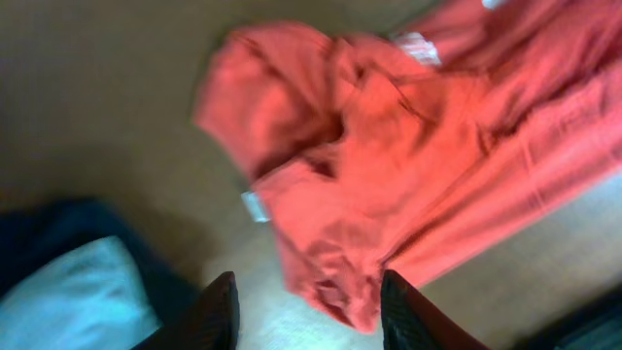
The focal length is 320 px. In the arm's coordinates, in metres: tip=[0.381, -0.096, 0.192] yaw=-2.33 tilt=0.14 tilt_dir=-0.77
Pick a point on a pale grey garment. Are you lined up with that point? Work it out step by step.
Pale grey garment: at (76, 307)
Spot straight below the gripper: (311, 143)
Error right in the picture: about -0.185 m
Error up in the picture: about -0.116 m
Picture right, in the arm's axes = (cos(yaw), sin(yaw)) = (cos(-2.33), sin(-2.33)) = (-0.688, -0.725)
Picture up, in the arm's axes = (-sin(yaw), cos(yaw)) = (0.725, -0.688)
Move = error right * picture right + error up * picture up = -0.185 * (-0.688, -0.725) + (-0.116) * (0.725, -0.688) = (0.043, 0.214) m
Target = tip + move = (0.381, -0.096) + (0.043, 0.214) = (0.424, 0.118) m
Distance to move = sqrt(0.043^2 + 0.214^2) = 0.218 m
Lined up (within 0.02 m)? 0.218 >= 0.02, so no
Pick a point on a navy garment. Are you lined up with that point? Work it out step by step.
Navy garment: at (44, 231)
Spot straight below the gripper: (311, 143)
Error right in the picture: about -0.238 m
Error up in the picture: about -0.075 m
Picture right, in the arm's axes = (cos(yaw), sin(yaw)) = (cos(-2.33), sin(-2.33)) = (-0.688, -0.725)
Picture up, in the arm's axes = (-sin(yaw), cos(yaw)) = (0.725, -0.688)
Move = error right * picture right + error up * picture up = -0.238 * (-0.688, -0.725) + (-0.075) * (0.725, -0.688) = (0.109, 0.224) m
Target = tip + move = (0.381, -0.096) + (0.109, 0.224) = (0.490, 0.128) m
Distance to move = sqrt(0.109^2 + 0.224^2) = 0.249 m
Lined up (within 0.02 m)? 0.249 >= 0.02, so no
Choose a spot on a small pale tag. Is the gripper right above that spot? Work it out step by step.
Small pale tag: at (251, 199)
Spot straight below the gripper: (311, 143)
Error right in the picture: about -0.059 m
Error up in the picture: about -0.060 m
Picture right, in the arm's axes = (cos(yaw), sin(yaw)) = (cos(-2.33), sin(-2.33)) = (-0.688, -0.725)
Picture up, in the arm's axes = (-sin(yaw), cos(yaw)) = (0.725, -0.688)
Move = error right * picture right + error up * picture up = -0.059 * (-0.688, -0.725) + (-0.060) * (0.725, -0.688) = (-0.003, 0.084) m
Target = tip + move = (0.381, -0.096) + (-0.003, 0.084) = (0.378, -0.012) m
Distance to move = sqrt((-0.003)^2 + 0.084^2) = 0.084 m
Lined up (within 0.02 m)? 0.084 >= 0.02, so no
